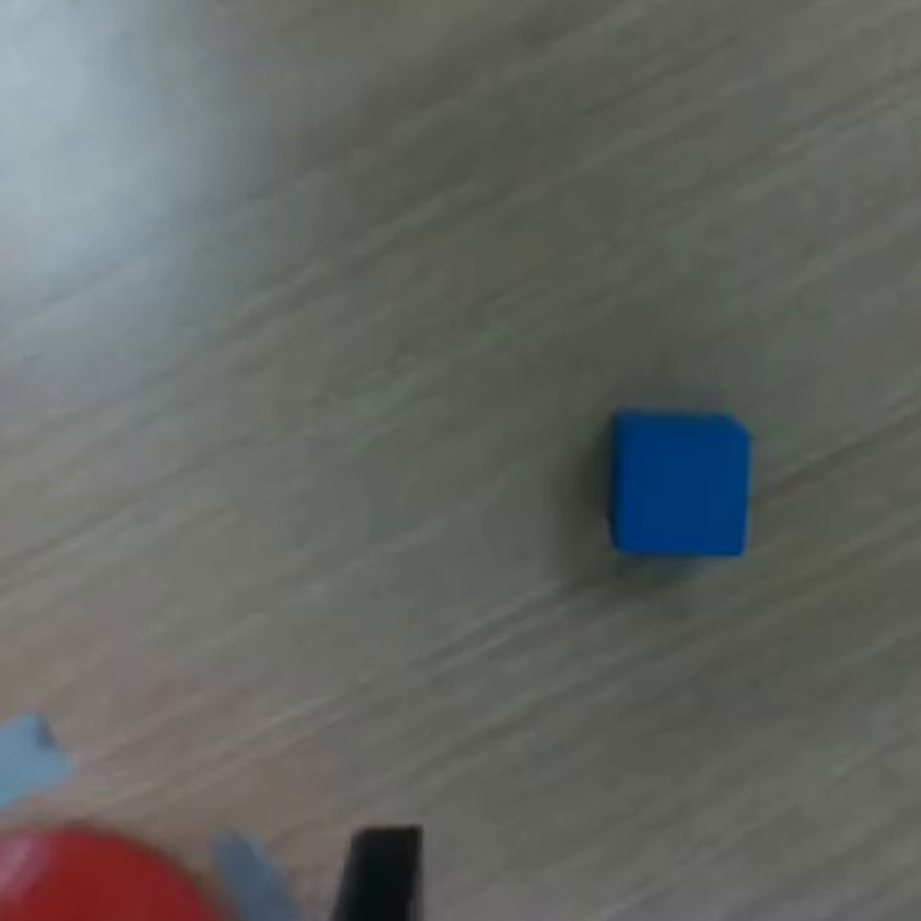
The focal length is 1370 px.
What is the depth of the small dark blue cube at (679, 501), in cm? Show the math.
Physical size ≈ 2.8 cm
Edge pixels: (678, 552), (682, 413)
Apparent size = √((682 − 678)² + (552 − 413)²) = 139 px
Depth = focal length × physical size / apparent size = 1370 × 2.8 / 139 = 27.6 cm
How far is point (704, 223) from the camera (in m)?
0.289
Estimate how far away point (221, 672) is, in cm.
29.8
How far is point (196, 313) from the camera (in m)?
0.289
